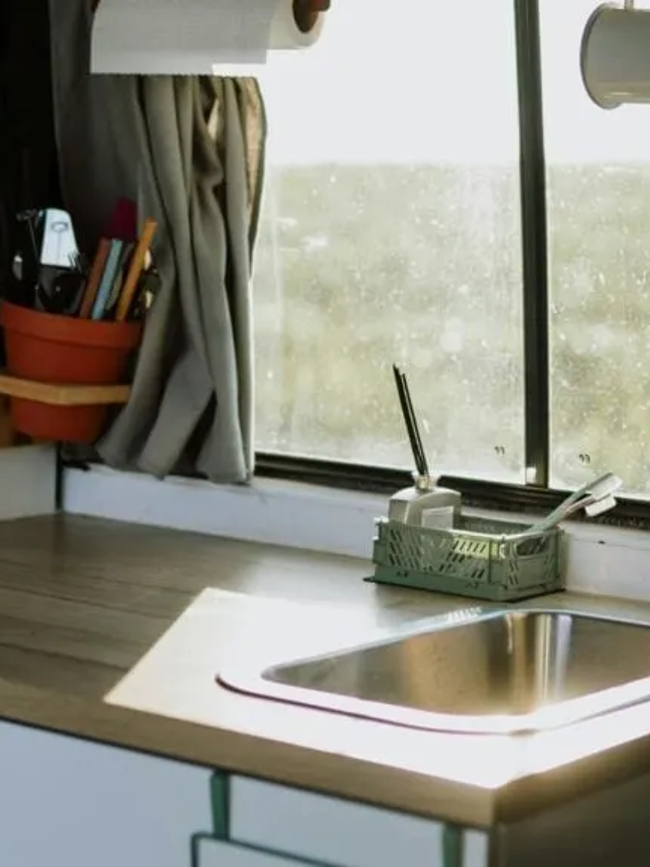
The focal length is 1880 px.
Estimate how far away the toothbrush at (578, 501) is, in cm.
234.4
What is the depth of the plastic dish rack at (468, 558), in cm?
238.3
